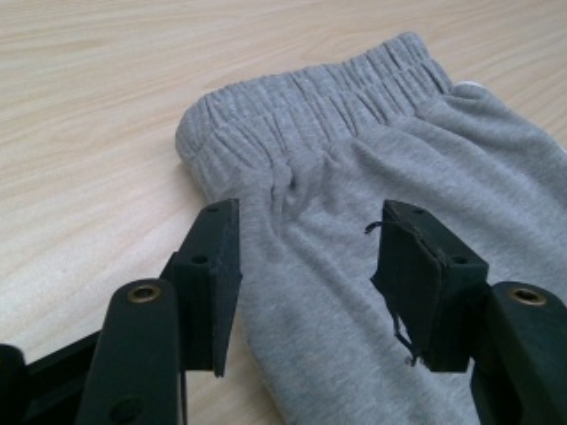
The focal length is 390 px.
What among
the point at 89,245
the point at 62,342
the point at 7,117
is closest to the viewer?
the point at 62,342

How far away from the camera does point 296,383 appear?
123mm

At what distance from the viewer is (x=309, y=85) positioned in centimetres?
19.0

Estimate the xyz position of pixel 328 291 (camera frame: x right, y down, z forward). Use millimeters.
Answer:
(18, 32, 157)

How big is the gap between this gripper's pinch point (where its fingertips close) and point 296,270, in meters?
0.049

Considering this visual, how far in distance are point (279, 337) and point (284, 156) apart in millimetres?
78

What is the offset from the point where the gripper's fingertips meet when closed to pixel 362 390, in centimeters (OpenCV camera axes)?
(1.8, 5.1, 1.3)

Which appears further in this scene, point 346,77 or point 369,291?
point 346,77

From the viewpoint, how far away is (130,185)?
179mm

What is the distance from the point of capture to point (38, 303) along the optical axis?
0.474 feet

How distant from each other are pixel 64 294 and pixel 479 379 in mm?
144

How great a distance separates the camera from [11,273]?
148 millimetres

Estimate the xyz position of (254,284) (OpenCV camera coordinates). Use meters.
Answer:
(-0.011, 0.027, 0.145)

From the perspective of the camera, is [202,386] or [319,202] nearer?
[202,386]

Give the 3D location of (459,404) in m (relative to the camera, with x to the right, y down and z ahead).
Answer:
(0.065, 0.071, 0.141)

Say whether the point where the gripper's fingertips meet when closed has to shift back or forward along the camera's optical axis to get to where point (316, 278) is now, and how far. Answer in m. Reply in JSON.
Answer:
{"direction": "forward", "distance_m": 0.047}

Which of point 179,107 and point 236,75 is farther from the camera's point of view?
point 236,75

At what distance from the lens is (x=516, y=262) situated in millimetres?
185

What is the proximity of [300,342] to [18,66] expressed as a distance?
202 mm

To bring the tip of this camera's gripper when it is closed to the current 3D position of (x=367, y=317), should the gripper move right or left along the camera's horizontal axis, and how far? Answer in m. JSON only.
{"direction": "right", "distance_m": 0.024}

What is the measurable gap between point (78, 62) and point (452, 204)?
211mm

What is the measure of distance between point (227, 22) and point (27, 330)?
0.216 metres

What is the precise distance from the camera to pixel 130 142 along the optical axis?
0.627 ft

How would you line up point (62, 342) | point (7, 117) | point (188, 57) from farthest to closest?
point (188, 57) > point (7, 117) > point (62, 342)

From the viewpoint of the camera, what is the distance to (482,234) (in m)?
0.185

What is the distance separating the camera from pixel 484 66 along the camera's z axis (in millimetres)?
300

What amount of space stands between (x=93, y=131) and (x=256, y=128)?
0.277 feet
